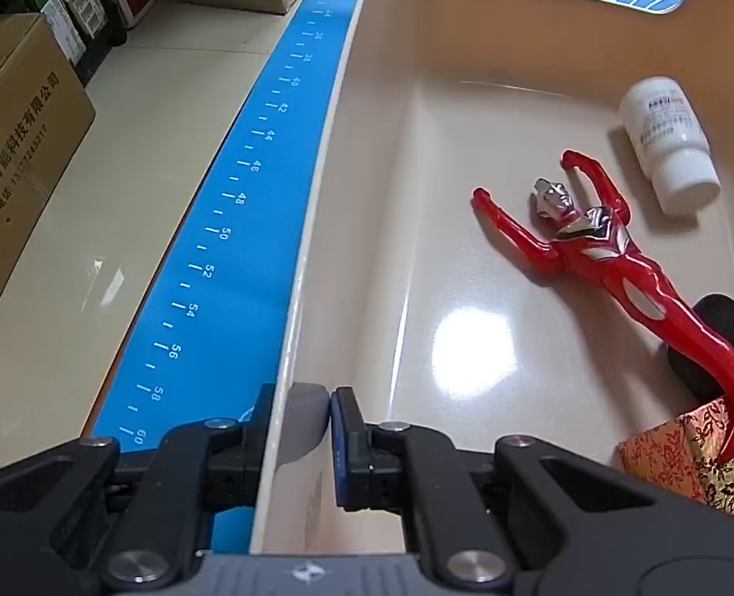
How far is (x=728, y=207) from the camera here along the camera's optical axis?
243 mm

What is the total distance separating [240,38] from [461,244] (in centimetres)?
84.6

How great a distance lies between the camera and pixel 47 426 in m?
0.647

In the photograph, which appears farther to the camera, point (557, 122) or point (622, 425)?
point (557, 122)

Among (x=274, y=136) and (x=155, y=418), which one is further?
(x=274, y=136)

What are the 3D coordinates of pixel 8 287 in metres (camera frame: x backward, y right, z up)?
(-0.724, -0.524, 0.009)

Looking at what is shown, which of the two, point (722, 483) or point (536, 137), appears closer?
point (722, 483)

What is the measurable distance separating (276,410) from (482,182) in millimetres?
185

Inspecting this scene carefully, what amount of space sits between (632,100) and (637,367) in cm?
12.5

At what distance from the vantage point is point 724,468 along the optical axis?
0.152m

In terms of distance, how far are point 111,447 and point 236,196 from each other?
18.8cm

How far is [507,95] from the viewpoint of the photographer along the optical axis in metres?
0.276

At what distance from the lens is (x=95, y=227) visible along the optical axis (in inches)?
30.02

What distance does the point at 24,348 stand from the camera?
68.6 centimetres

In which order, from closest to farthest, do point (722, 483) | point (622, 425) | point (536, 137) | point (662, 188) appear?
point (722, 483) < point (622, 425) < point (662, 188) < point (536, 137)

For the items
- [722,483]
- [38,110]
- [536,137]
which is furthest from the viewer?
[38,110]

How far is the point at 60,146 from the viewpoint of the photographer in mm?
769

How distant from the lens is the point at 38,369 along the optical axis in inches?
26.62

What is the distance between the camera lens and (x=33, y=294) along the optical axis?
28.29 inches

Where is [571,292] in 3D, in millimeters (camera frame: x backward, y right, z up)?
(-228, 85, 2)

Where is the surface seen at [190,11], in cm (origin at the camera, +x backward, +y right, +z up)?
(-95.4, -32.8, 54.5)

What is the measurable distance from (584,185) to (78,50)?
2.994 ft

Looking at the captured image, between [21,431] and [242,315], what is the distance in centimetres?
59.9
